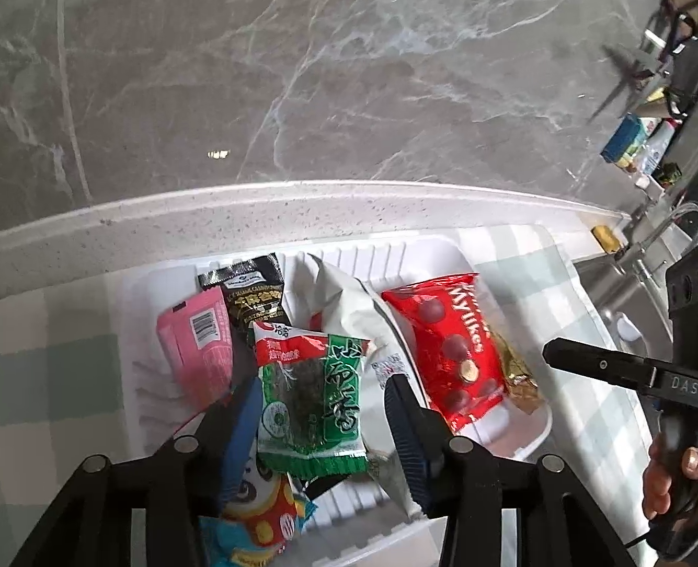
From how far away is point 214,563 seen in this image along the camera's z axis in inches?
3.96

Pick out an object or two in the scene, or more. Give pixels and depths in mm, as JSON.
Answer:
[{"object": "white tray", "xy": [443, 251], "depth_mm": 325}, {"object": "green packet", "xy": [315, 400], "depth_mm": 163}]

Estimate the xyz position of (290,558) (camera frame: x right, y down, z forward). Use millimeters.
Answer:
(-29, 153, 128)

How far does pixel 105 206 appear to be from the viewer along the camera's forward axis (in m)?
0.179

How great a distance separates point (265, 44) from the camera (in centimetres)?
14.8

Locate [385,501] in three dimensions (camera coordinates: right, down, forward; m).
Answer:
(0.028, 0.151, 0.186)

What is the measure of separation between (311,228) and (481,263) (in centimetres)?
22.1

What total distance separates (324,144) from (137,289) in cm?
17.5

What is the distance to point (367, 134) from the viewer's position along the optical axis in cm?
24.1

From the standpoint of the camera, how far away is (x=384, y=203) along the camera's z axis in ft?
0.965

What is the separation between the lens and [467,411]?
0.219 m

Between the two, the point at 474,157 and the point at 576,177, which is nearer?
the point at 474,157

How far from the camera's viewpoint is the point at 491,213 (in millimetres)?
392

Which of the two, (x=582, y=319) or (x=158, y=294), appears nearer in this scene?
(x=158, y=294)

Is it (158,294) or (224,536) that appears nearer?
(224,536)

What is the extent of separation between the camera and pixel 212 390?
17.1 cm

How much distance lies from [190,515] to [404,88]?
27.1 cm

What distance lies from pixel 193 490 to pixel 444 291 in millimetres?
216
